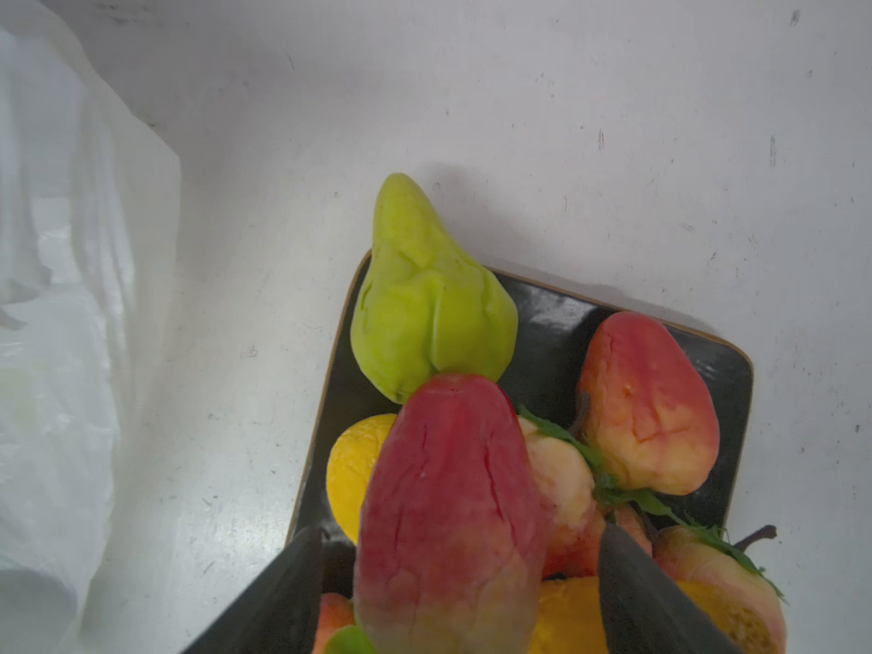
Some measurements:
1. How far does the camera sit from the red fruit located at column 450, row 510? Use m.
The camera is 0.087 metres from the red fruit located at column 450, row 510.
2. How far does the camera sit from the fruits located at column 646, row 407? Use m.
The camera is 0.145 metres from the fruits located at column 646, row 407.
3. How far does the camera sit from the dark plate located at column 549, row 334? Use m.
The camera is 0.183 metres from the dark plate located at column 549, row 334.
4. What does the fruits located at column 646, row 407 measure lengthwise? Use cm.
That's around 6.8 centimetres.
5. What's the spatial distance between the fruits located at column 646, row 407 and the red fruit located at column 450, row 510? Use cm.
It's about 10.0 centimetres.
